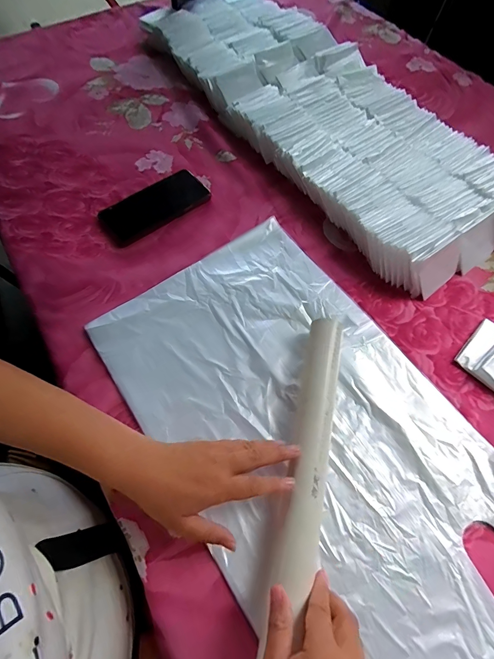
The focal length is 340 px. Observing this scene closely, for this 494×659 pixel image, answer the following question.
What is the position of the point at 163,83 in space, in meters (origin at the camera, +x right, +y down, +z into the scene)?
(-0.152, -0.449, 0.620)

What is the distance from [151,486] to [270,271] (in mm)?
307

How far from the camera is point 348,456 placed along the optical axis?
373mm

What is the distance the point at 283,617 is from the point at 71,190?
0.607m

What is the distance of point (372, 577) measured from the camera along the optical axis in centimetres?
32.5

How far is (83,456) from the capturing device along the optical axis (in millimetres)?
306

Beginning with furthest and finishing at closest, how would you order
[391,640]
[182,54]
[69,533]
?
[182,54] → [69,533] → [391,640]

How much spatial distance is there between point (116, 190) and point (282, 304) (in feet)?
1.106

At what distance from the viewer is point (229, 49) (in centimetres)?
61.5

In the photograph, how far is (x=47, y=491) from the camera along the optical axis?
0.376 meters

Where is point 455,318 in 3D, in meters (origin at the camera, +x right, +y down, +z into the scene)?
(0.279, -0.015, 0.454)

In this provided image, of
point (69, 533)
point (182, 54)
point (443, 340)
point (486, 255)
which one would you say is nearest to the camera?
point (69, 533)

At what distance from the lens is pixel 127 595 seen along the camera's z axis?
355mm

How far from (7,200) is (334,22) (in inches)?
29.38

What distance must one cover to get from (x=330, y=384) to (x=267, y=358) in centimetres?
8.5

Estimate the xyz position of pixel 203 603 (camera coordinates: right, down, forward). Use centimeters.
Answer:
(-4.1, 25.5, 31.6)

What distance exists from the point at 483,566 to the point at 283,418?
23.5 cm

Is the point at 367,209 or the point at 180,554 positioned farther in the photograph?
the point at 367,209

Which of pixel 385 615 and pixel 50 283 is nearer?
pixel 385 615

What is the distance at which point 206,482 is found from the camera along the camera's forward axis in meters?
0.304

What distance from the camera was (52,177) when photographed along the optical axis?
537mm

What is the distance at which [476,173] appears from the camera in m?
0.496

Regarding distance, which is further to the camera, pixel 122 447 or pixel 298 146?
pixel 298 146
